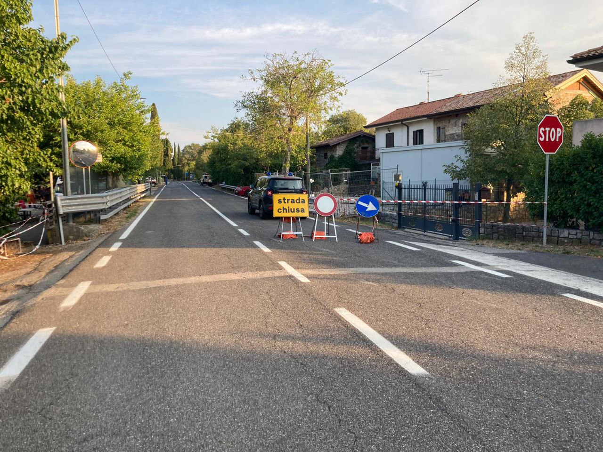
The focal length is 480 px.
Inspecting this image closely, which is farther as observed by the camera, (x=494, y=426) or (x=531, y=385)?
(x=531, y=385)

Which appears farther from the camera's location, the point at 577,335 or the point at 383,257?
the point at 383,257

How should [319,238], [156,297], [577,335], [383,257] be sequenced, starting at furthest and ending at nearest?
1. [319,238]
2. [383,257]
3. [156,297]
4. [577,335]

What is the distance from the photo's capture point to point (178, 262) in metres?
9.09

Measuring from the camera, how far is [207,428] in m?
3.07

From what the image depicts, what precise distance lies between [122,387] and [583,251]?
10.0 metres

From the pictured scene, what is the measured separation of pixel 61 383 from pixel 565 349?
4.38 metres

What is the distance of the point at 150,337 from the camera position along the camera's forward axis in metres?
4.81

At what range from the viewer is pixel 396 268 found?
850 cm

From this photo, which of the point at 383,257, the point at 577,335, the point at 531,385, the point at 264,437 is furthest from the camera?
the point at 383,257

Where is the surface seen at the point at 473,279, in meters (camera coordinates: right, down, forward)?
(2.70, 0.84, 7.51)

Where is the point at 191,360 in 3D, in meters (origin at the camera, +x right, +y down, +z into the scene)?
(-0.96, 1.18, 4.18)

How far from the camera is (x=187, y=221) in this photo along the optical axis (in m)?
18.1

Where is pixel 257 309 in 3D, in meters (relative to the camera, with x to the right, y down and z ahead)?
(-0.53, 1.01, 5.77)

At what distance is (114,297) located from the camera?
651cm

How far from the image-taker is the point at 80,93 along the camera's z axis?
84.4 feet

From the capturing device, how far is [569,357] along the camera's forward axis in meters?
4.18

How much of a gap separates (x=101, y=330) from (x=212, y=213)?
57.6 feet

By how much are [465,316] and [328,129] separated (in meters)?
34.9

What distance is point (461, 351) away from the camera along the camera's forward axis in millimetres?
4324

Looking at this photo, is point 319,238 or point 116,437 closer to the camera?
point 116,437

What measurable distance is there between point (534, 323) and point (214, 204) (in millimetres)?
25968

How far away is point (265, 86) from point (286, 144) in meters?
4.70
